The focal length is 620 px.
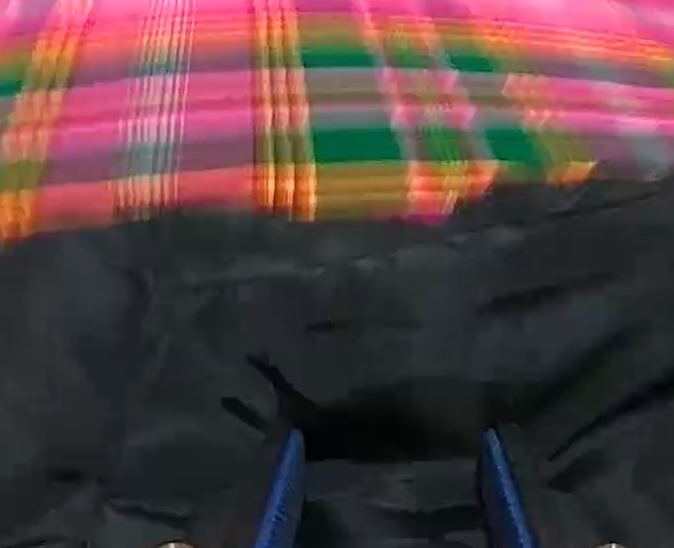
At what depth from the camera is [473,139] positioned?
0.30 meters

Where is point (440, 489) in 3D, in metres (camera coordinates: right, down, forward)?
(0.021, 0.044, 0.120)

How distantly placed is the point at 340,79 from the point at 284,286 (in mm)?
206

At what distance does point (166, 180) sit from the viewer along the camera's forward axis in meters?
0.26

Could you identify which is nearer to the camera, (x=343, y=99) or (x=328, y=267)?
(x=328, y=267)

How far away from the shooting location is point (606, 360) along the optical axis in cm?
13.1

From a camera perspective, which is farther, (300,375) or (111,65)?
(111,65)

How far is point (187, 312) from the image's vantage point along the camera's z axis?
0.15 meters

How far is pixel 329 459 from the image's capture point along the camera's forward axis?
0.13 meters

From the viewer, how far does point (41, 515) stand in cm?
12.3

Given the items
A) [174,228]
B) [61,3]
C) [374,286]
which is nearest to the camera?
[374,286]

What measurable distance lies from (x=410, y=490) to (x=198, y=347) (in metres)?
0.06

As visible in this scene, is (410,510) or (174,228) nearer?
(410,510)

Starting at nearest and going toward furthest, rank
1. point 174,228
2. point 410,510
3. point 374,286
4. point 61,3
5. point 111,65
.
point 410,510 → point 374,286 → point 174,228 → point 111,65 → point 61,3

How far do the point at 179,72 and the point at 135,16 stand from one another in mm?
77

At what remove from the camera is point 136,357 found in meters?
0.14

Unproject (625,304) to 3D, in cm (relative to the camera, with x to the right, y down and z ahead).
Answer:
(6.9, 0.7, 13.5)

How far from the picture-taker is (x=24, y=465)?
0.417ft

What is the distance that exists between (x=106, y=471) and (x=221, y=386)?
3.4 cm

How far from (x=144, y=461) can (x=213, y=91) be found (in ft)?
0.74

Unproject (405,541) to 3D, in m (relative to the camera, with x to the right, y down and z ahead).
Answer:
(0.012, 0.051, 0.110)

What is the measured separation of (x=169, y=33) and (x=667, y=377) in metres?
0.32

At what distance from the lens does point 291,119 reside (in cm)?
29.6
